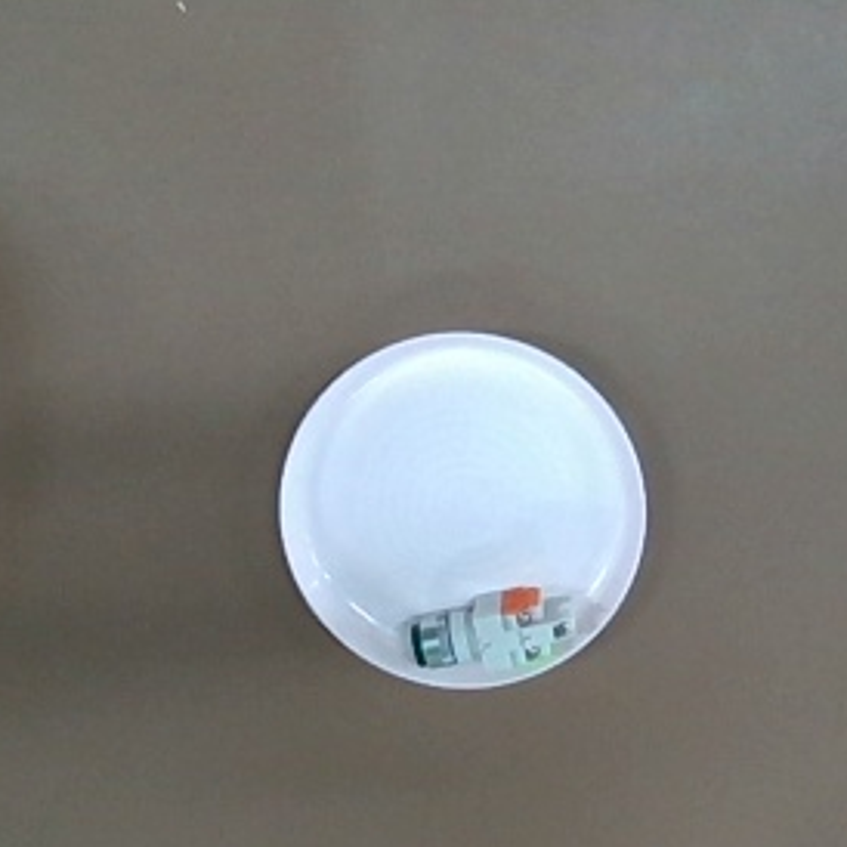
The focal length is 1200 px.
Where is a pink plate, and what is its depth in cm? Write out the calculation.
Pixel: (459, 465)
Opposite edges: (333, 380), (591, 638)
Span in pixels = √((591 - 333)² + (638 - 380)²) = 365 px
Real span ≈ 18.3 cm
Depth = focal length · real span / span in pixels = 1200 · 18.3 / 365 = 60.2 cm
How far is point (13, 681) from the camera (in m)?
0.650
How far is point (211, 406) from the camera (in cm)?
61.1
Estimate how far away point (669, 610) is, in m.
0.624
